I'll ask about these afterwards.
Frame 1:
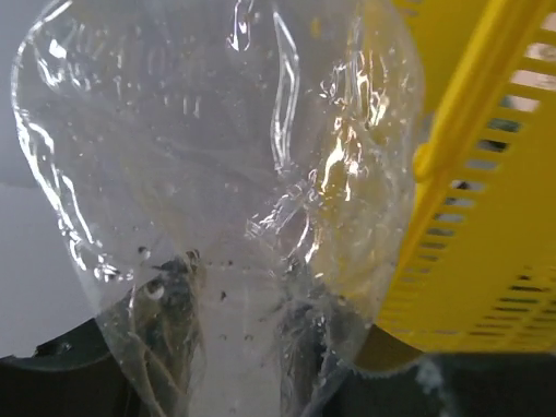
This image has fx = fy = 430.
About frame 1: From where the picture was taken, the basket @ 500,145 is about 26.3 centimetres away.
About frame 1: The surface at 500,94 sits 23.3 centimetres from the camera.
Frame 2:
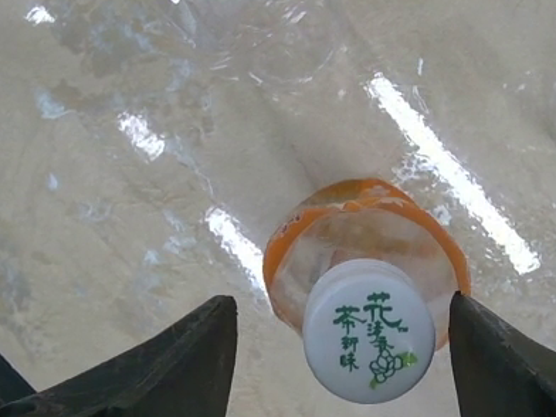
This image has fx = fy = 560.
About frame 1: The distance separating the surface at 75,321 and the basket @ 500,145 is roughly 55.8 centimetres.
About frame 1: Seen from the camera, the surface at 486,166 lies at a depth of 27.5 centimetres.
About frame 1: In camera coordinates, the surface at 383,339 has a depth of 8.2 centimetres.
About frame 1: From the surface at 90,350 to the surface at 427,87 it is 54.7 centimetres.
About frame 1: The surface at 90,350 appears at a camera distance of 6.9 centimetres.
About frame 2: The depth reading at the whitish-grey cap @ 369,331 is 11.7 centimetres.
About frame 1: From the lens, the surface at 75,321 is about 57.9 centimetres away.
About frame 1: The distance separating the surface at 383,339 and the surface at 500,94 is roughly 20.2 centimetres.
